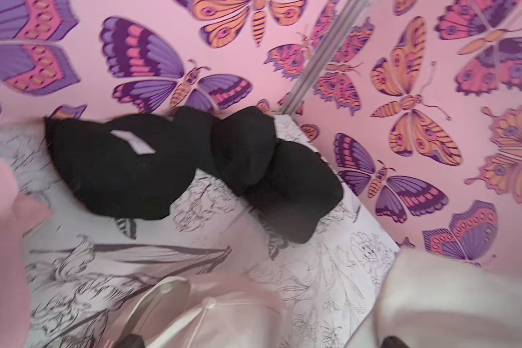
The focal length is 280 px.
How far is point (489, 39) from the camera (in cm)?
56.3
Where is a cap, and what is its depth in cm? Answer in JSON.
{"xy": [123, 162], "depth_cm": 35.6}
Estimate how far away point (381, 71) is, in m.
0.705
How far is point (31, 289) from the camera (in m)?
0.286
